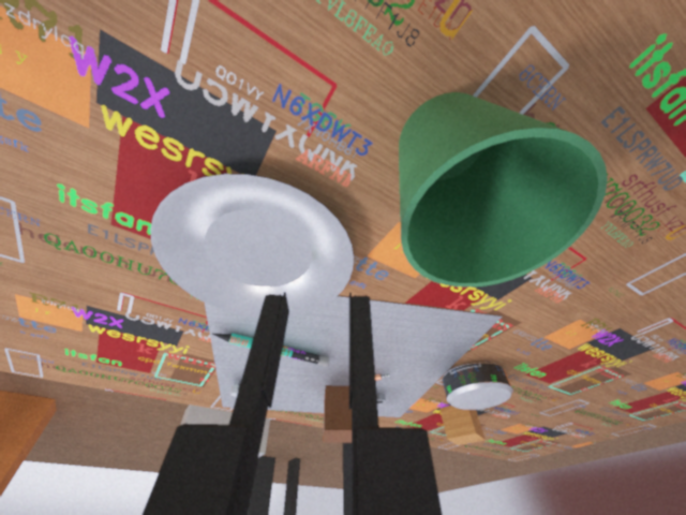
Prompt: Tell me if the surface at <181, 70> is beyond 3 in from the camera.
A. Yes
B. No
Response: A

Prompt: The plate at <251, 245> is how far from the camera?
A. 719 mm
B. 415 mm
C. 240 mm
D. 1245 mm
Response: C

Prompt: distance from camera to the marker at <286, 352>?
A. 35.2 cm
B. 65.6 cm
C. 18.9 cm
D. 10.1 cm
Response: A

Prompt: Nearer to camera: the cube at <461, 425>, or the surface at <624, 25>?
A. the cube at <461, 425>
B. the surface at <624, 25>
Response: B

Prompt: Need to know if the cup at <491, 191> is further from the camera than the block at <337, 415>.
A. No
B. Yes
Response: A

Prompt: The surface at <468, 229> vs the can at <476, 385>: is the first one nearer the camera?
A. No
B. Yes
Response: B

